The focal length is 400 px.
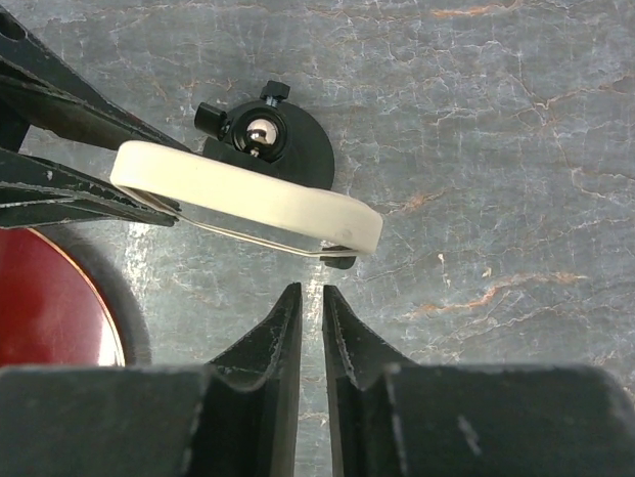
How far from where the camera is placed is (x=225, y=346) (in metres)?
0.09

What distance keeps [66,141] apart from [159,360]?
205mm

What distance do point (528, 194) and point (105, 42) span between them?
1.305 ft

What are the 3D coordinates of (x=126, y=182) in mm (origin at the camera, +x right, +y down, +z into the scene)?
(-47, -14, 98)

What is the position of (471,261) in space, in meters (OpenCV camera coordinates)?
(0.144, 0.022, 0.373)

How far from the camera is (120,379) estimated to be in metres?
0.03

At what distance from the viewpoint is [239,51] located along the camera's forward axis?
1.123ft

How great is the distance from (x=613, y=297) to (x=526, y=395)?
449mm

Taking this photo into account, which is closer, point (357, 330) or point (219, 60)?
point (357, 330)

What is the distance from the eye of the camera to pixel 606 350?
391 mm

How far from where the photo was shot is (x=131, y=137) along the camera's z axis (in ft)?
0.56

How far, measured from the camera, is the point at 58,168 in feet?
0.49

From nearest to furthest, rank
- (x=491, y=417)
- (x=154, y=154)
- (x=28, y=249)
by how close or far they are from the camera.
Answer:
(x=491, y=417) < (x=154, y=154) < (x=28, y=249)

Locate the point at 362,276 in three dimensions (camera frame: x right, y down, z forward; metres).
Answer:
(0.041, 0.035, 0.365)

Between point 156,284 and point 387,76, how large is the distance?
10.79 inches

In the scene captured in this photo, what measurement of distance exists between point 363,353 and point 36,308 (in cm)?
35.7

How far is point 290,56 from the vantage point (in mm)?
346

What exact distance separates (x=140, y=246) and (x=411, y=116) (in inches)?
10.46

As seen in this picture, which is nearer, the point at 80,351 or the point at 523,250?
the point at 80,351

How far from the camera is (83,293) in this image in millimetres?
336

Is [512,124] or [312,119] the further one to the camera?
[512,124]

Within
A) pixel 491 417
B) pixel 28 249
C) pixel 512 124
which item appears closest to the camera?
pixel 491 417

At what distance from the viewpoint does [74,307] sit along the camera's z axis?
338 millimetres
